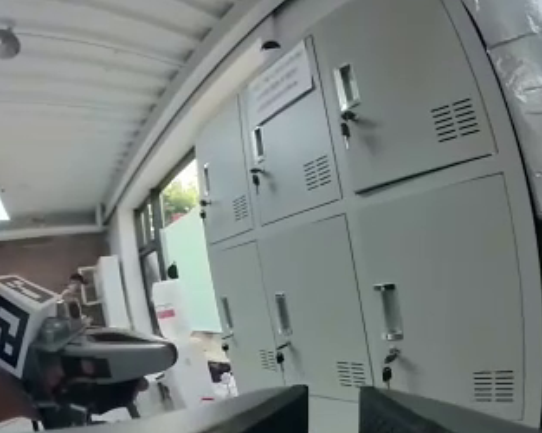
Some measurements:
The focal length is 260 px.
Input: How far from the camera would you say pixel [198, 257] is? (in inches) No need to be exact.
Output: about 106 inches
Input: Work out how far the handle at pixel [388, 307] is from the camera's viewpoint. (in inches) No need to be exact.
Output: about 17 inches
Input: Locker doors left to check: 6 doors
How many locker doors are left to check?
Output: 6 doors
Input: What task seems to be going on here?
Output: Possibly opening a locker
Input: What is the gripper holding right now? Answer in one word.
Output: Nothing
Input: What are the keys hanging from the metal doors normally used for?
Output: Locking and unlocking the doors
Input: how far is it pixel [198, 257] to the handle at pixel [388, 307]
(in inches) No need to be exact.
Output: about 97 inches
